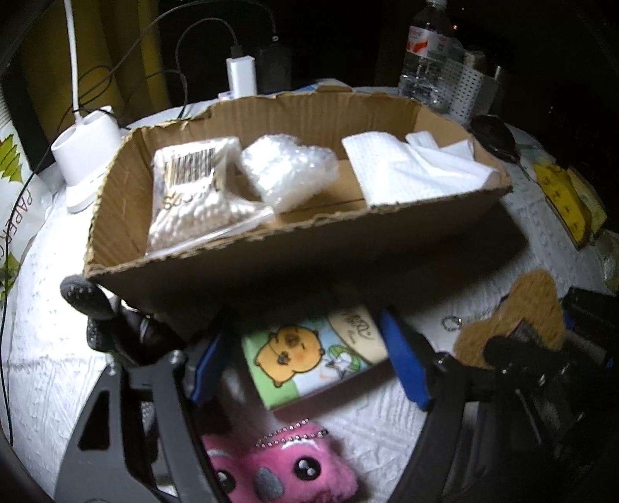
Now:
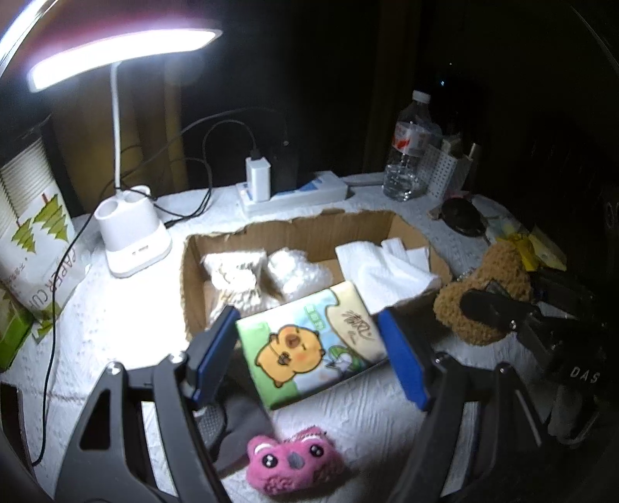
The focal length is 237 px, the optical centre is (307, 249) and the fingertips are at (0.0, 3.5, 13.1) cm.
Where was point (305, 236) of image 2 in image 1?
[297, 120]
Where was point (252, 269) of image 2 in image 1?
[212, 160]
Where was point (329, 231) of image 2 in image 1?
[331, 116]
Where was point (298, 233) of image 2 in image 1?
[287, 116]
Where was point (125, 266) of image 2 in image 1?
[80, 197]
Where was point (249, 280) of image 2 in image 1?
[208, 174]
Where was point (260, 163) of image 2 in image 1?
[242, 59]
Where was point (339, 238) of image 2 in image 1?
[347, 129]
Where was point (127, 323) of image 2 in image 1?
[71, 264]
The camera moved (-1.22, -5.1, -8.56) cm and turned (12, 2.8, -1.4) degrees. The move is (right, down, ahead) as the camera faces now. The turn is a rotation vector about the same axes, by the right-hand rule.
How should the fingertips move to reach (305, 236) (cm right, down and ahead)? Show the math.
Same point in image 1: (297, 120)
Lens distortion: too large to triangulate
Depth ≈ 27.6 cm
Right of the camera = (x − centre x) × depth / focal length = (305 − 307) × 27.6 / 237 = -0.2 cm
Down from the camera = (y − centre y) × depth / focal length = (236 − 249) × 27.6 / 237 = -1.5 cm
From the fingertips = (right, down, depth) − fingertips = (-0.2, -1.5, 27.6) − (0.0, 3.5, 13.1) = (-0.2, -5.0, 14.5) cm
Between the fingers? no
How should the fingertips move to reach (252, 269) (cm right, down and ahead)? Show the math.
Same point in image 1: (212, 160)
Lens distortion: too large to triangulate
Depth ≈ 22.9 cm
Right of the camera ≈ -5.5 cm
Down from the camera ≈ 2.0 cm
From the fingertips = (right, down, depth) − fingertips = (-5.5, 2.0, 22.9) − (0.0, 3.5, 13.1) = (-5.5, -1.5, 9.8) cm
Between the fingers? no
